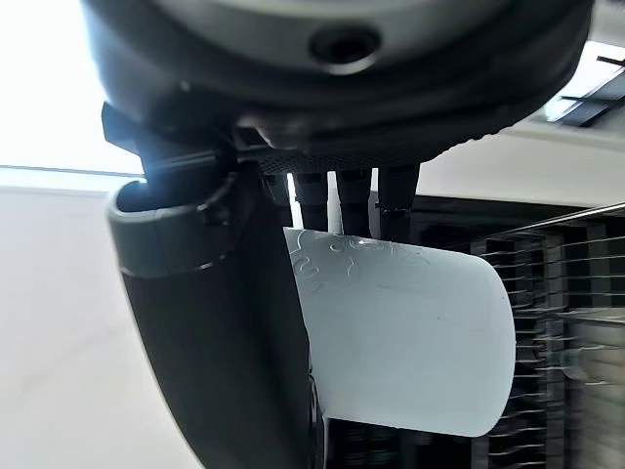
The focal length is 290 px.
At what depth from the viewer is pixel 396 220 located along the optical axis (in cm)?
14.6

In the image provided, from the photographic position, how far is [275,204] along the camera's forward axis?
0.235 feet

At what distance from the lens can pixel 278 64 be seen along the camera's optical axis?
45mm

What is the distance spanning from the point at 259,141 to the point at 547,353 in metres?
0.489

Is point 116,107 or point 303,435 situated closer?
point 116,107

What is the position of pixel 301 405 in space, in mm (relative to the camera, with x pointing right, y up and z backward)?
(-3, -43, -80)

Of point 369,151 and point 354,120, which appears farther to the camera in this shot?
point 369,151

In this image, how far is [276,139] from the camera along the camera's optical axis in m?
0.056

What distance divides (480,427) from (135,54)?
0.455ft

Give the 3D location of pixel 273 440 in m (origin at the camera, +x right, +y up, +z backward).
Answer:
(-0.009, -0.048, -0.073)

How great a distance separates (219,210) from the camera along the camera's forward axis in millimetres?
54

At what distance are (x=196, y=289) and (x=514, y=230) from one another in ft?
1.452

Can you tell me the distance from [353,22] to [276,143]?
24 millimetres

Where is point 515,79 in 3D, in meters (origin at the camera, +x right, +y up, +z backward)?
(0.033, 0.027, -0.047)

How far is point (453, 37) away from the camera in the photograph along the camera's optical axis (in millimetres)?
43

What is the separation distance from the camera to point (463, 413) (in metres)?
0.103

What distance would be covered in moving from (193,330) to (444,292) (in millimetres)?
89

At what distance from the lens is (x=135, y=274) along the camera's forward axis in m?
0.056

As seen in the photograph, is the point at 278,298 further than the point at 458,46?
Yes

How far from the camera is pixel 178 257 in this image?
55 mm
